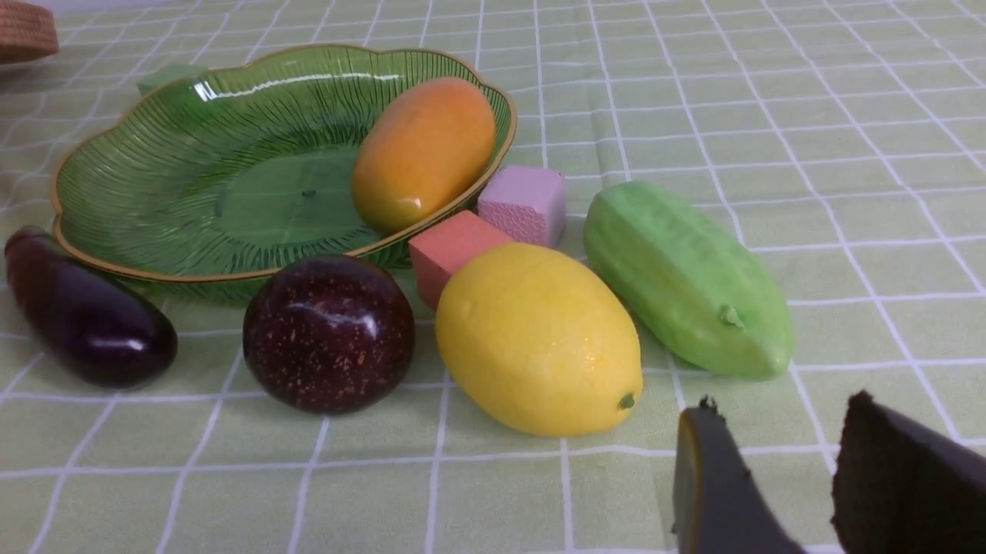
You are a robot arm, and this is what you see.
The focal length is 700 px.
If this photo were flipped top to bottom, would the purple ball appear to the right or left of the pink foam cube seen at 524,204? left
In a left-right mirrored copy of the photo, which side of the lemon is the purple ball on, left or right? right
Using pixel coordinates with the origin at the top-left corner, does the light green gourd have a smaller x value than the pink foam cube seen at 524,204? no
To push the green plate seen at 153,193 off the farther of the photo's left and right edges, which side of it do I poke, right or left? left
